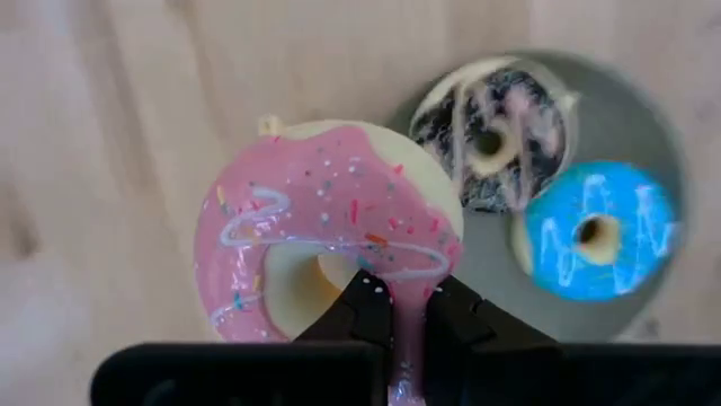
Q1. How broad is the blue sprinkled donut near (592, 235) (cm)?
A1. 8.5

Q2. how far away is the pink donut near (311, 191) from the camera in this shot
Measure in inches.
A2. 3.3

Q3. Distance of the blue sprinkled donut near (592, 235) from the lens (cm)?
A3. 21.0

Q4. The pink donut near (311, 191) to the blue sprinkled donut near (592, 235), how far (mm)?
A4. 193

